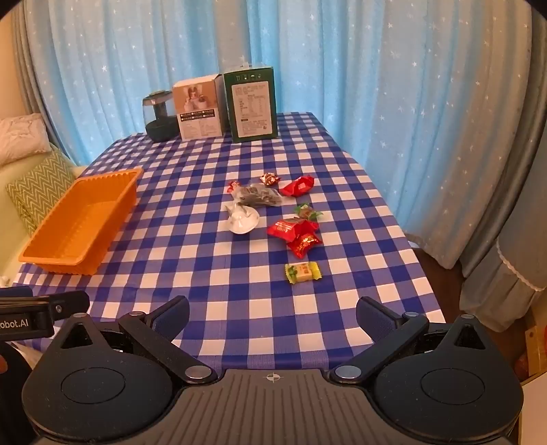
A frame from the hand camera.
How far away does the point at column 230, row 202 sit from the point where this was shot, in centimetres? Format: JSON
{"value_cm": 48.0}
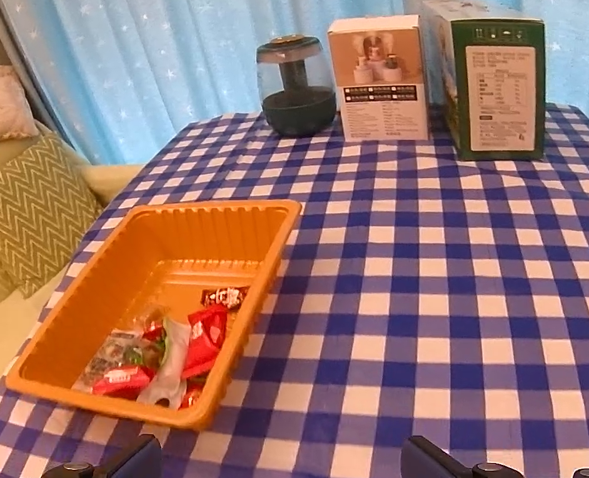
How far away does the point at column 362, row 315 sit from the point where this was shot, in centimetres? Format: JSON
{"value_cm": 42.6}
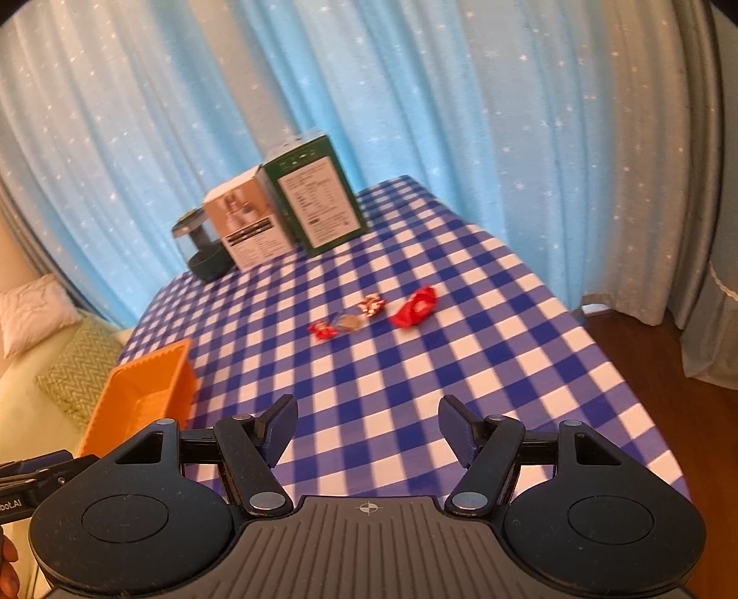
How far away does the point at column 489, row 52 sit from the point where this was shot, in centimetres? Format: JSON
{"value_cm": 59.9}
